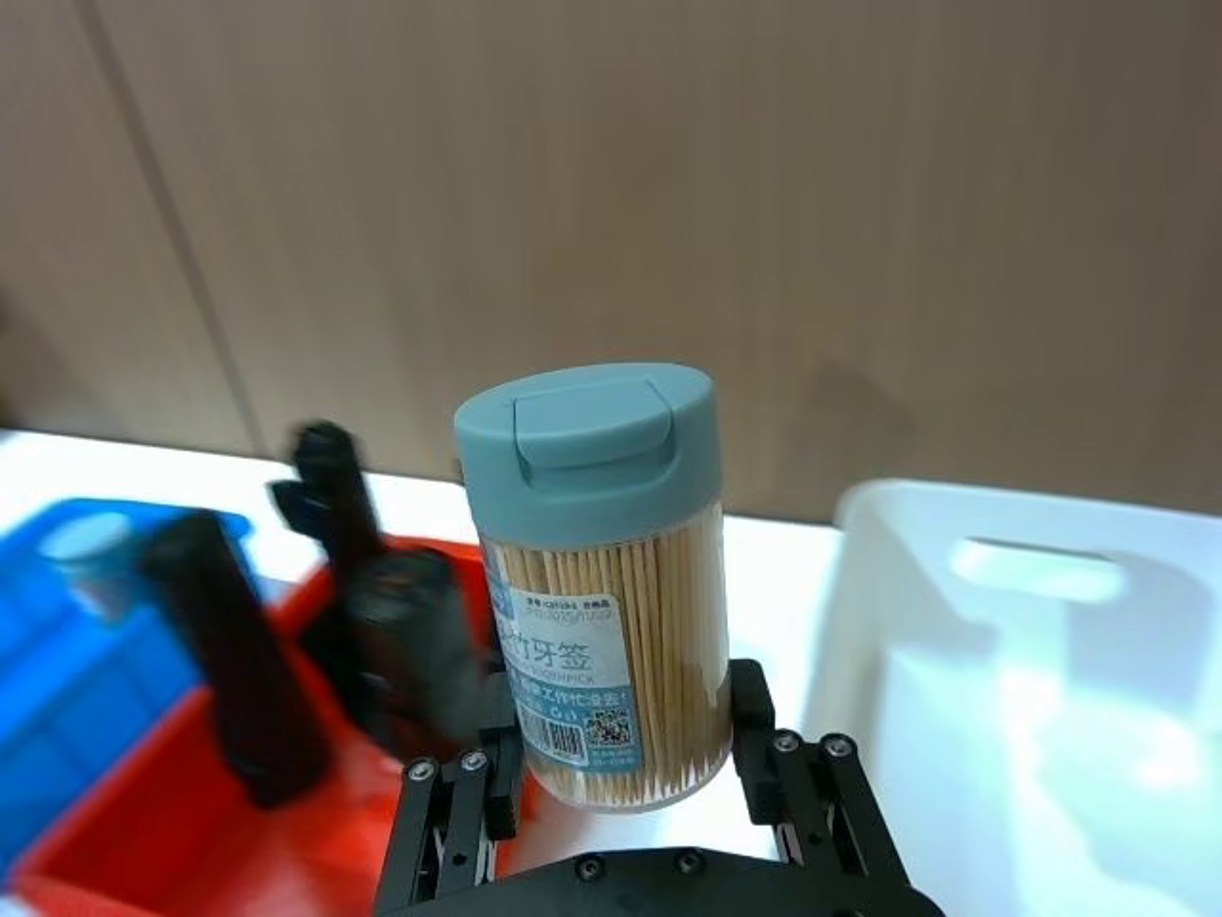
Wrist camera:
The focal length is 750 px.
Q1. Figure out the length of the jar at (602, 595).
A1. 3.3 inches.

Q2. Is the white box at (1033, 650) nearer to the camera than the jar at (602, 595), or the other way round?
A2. Should be the jar.

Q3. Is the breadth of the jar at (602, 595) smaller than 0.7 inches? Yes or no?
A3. No

